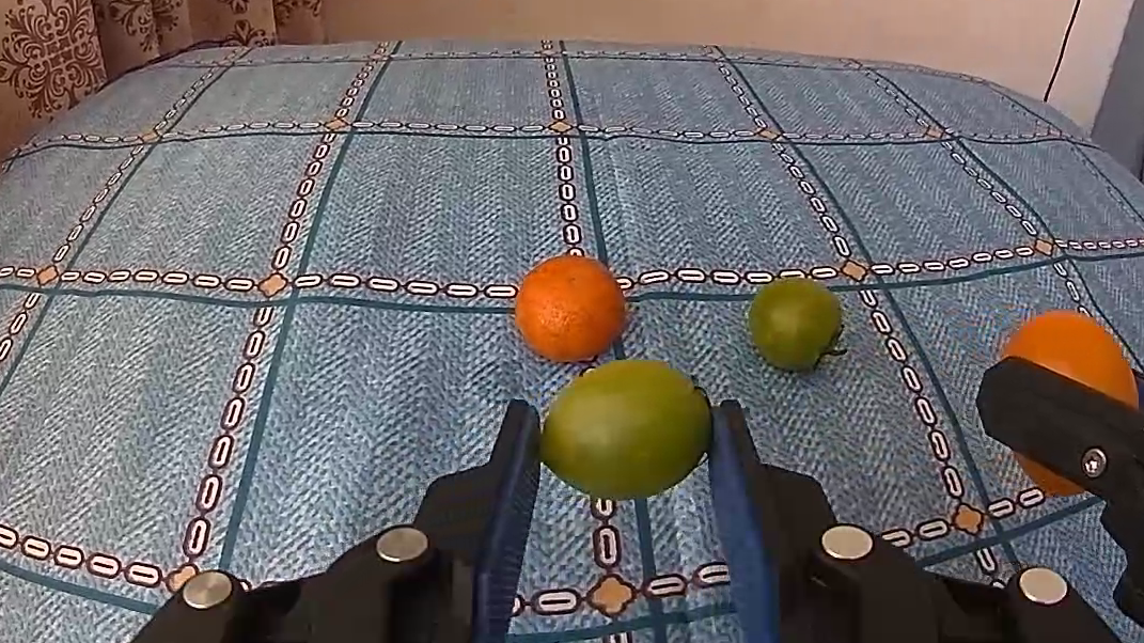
Q1. 20 mm of clearance, enough for the small green fruit at pixel (795, 320)?
A1. No

Q2. What distance is the large green fruit at pixel (627, 430) from the camera at? Measure in mm.
A2. Around 113 mm

Q3. Which lies at the greater depth: the small green fruit at pixel (795, 320) or the orange?
A3. The small green fruit

